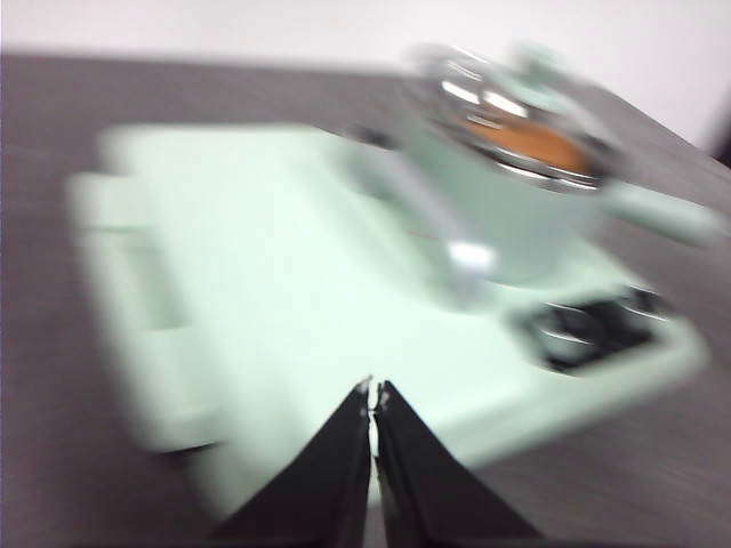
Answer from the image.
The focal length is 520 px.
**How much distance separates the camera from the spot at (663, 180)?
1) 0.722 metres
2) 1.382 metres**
1

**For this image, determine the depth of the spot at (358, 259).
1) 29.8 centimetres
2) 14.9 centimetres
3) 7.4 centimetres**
1

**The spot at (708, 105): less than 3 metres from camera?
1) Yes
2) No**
1

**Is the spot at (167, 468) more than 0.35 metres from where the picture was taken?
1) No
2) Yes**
1

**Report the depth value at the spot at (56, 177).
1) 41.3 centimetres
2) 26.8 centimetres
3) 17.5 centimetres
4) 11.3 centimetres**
1

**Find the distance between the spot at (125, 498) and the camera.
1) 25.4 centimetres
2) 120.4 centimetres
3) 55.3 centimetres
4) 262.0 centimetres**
1

